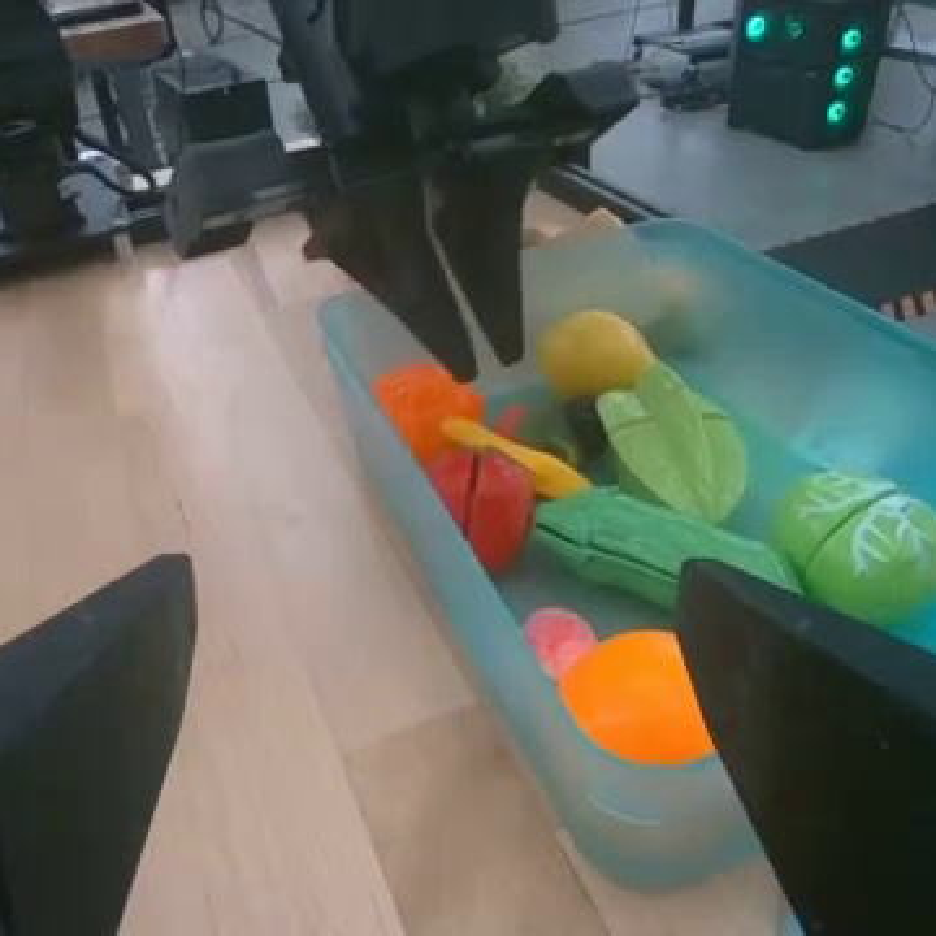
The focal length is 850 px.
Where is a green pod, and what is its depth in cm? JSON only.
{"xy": [625, 542], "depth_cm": 28.7}
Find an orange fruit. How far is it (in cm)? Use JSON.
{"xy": [625, 687], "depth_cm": 21.7}
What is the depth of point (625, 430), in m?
0.322
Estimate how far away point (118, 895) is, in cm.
8.2
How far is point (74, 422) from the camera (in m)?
0.447
